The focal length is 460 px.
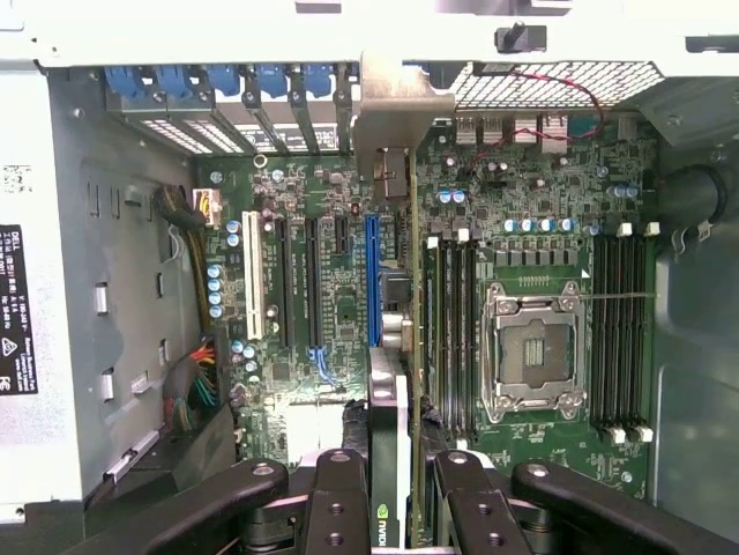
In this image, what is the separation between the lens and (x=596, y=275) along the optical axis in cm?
32.6

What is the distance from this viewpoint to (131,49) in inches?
6.26

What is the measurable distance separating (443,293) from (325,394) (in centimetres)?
11.2

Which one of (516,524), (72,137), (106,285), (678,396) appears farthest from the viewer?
(678,396)

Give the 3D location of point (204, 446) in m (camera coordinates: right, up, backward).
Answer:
(-0.090, -0.090, -0.248)

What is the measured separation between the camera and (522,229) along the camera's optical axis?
0.32 m

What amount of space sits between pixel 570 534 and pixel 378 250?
237mm

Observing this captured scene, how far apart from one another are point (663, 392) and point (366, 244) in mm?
241

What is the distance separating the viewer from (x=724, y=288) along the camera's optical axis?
27.2cm

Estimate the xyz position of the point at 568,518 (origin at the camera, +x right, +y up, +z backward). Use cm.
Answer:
(4.0, -4.7, -9.1)

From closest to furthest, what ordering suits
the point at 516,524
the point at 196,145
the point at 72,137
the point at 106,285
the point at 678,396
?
the point at 516,524
the point at 72,137
the point at 106,285
the point at 196,145
the point at 678,396

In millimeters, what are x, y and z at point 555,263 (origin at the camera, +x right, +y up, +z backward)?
(133, 14, -321)

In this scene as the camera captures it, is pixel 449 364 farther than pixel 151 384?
Yes

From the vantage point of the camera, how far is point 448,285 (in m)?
0.32

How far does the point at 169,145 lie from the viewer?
0.26m

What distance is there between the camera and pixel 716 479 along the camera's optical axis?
0.919ft

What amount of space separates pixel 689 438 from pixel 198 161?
381 mm

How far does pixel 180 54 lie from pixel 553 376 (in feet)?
1.00

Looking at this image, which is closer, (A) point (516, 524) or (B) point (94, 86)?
(A) point (516, 524)

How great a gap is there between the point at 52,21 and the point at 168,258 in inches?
5.40

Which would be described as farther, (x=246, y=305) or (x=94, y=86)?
(x=246, y=305)

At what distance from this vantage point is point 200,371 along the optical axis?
0.28 m

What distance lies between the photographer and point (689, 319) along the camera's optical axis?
0.990ft
